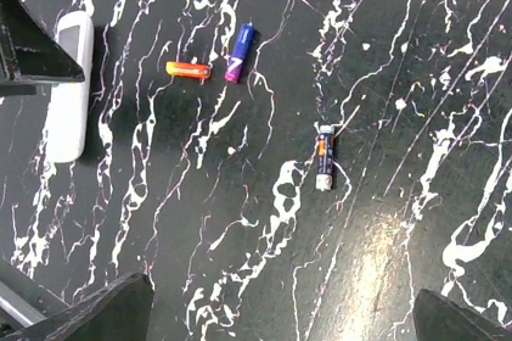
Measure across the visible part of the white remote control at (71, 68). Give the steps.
Real size: about 14.6 cm
Endpoints: (62, 162), (77, 12)
Size in pixels = sqrt((77 - 62)^2 + (162 - 12)^2) = 151 px
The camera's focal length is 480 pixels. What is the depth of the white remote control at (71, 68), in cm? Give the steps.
Depth = focal length * real size / size in pixels = 480 * 14.6 / 151 = 46.4 cm
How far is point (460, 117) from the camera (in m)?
0.282
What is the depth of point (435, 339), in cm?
12.7
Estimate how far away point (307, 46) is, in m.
0.340
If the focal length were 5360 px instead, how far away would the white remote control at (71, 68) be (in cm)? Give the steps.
Depth = focal length * real size / size in pixels = 5360 * 14.6 / 151 = 518.3 cm
